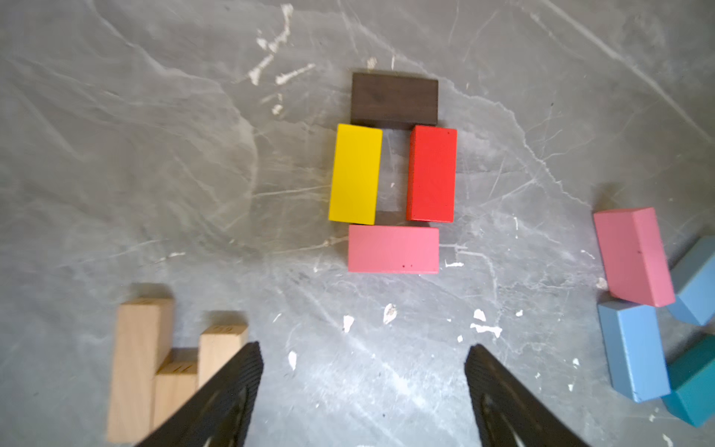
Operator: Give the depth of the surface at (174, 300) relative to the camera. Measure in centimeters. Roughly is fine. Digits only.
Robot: 17
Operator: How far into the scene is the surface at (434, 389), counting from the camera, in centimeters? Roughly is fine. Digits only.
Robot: 18
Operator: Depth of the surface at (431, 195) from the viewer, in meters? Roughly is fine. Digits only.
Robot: 0.17
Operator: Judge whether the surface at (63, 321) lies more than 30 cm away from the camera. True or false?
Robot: False.
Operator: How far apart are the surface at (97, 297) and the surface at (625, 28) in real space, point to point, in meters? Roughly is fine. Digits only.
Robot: 0.43
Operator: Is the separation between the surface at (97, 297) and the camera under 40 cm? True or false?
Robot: True.
